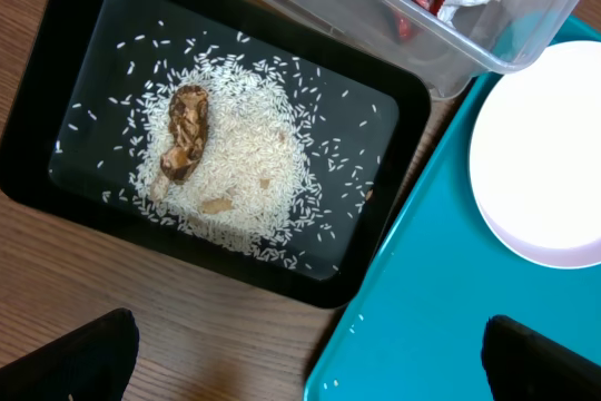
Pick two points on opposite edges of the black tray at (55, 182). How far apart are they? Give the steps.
Actual size ≈ 27.0 cm
Opposite edges: (28, 65), (396, 195)
Size in pixels = √((396 - 28)² + (195 - 65)²) = 390 px
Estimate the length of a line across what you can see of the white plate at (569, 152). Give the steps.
Actual size ≈ 18.7 cm
Opposite edges: (568, 42), (568, 267)
Size in pixels = 267 - 42 = 225 px
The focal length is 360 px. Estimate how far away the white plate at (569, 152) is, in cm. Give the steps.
Depth = focal length · actual size / size in pixels = 360 · 18.7 / 225 = 29.9 cm
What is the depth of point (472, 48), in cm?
19.5
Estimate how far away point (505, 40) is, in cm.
26.9
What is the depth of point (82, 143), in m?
0.282
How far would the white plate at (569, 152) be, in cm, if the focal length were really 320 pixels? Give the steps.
Depth = focal length · actual size / size in pixels = 320 · 18.7 / 225 = 26.6 cm
